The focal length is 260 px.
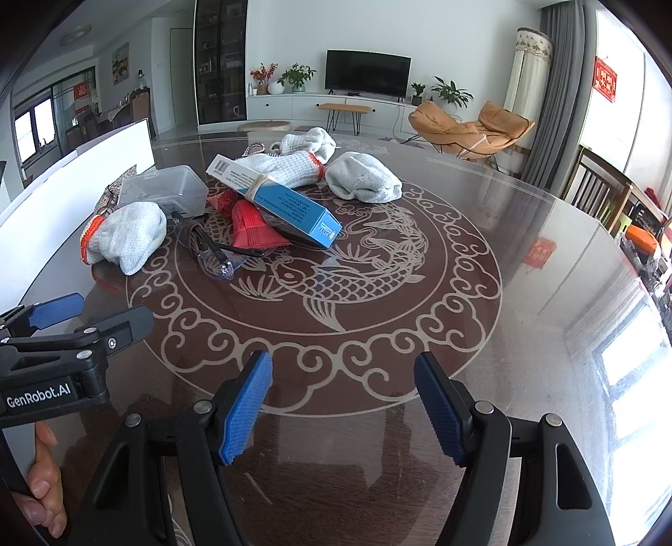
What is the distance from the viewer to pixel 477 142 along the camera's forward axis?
1254 millimetres

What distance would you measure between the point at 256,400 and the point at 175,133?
13.652 ft

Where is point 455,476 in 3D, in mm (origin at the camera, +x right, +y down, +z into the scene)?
(59, 97, 97)

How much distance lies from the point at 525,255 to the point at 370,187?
7.34 inches

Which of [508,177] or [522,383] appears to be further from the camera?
[508,177]

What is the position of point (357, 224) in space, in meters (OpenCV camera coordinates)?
(0.016, -0.059, 0.236)

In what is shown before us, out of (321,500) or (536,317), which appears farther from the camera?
(536,317)

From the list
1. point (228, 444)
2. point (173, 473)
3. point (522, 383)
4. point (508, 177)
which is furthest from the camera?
point (508, 177)

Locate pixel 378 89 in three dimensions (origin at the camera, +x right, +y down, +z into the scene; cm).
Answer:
(40.1, -209.3, 211.6)

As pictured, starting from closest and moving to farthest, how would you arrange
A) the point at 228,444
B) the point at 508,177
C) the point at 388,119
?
1. the point at 228,444
2. the point at 508,177
3. the point at 388,119

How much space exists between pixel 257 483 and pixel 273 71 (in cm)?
338.2

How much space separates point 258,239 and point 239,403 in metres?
0.129

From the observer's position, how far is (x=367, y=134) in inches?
91.06

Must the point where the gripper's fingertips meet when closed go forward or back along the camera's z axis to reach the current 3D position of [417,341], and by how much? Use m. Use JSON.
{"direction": "forward", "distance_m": 0.025}

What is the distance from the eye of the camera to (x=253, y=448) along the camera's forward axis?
10.4 centimetres

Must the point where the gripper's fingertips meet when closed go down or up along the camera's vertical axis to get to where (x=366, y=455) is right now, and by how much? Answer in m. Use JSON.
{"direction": "down", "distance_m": 0.045}

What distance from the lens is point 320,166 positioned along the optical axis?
263 mm

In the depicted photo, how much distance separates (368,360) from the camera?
144 millimetres

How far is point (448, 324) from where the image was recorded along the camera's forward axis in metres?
0.164

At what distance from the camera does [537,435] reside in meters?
0.057

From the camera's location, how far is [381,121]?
2.221 meters

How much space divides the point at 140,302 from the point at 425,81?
296.1 centimetres

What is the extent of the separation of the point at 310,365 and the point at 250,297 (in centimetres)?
6.4

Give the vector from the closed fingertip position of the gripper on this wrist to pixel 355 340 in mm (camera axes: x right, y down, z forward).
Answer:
(8, -5, 23)

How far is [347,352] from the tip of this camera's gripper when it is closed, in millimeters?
18

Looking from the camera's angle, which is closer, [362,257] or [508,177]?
[362,257]

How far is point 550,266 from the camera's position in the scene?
0.226m
